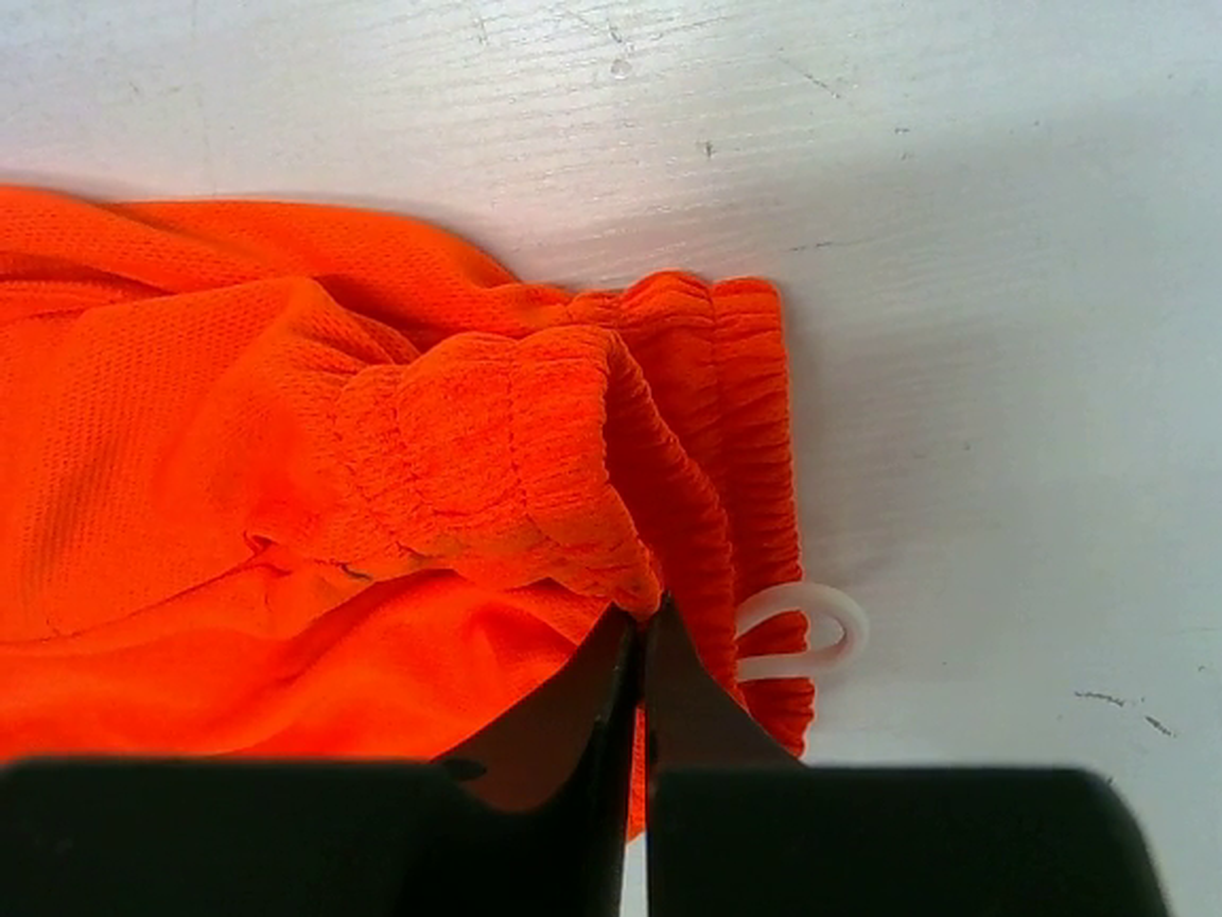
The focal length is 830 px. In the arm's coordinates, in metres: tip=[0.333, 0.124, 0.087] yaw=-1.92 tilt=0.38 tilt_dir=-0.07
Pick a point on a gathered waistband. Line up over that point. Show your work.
Gathered waistband: at (722, 425)
Where the gripper would land: (661, 545)
Offset right in the picture ≈ 0.009 m
Offset up in the picture ≈ 0.015 m
Picture right, in the arm's axes = (cos(yaw), sin(yaw)) = (cos(-1.92), sin(-1.92)) = (-0.342, -0.940)
Picture up, in the arm's axes = (-sin(yaw), cos(yaw)) = (0.940, -0.342)
Move = offset right × picture right + offset up × picture up = 0.009 × (-0.342, -0.940) + 0.015 × (0.940, -0.342) = (0.011, -0.014) m
Goal = tip + move = (0.333, 0.124) + (0.011, -0.014) = (0.344, 0.110) m
Distance to move = √(0.011² + (-0.014)²) = 0.018 m
Lined up before moving (within 0.02 m)? 0.018 < 0.02, so yes
